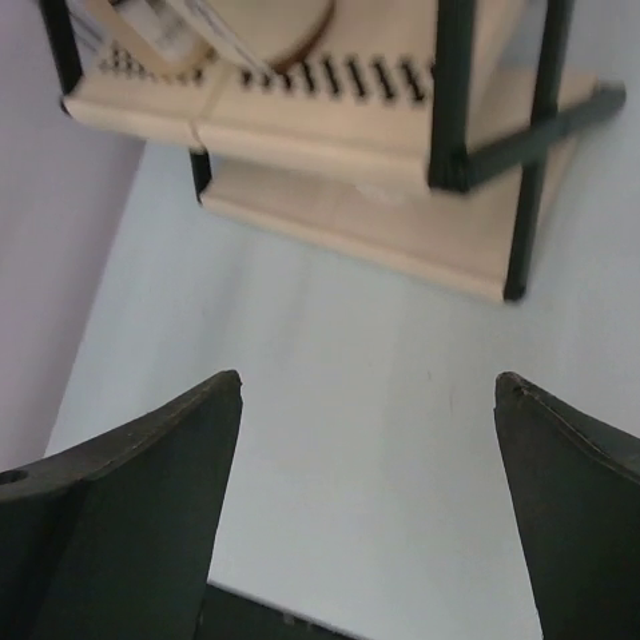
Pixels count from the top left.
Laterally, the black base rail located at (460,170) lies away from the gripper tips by five centimetres right.
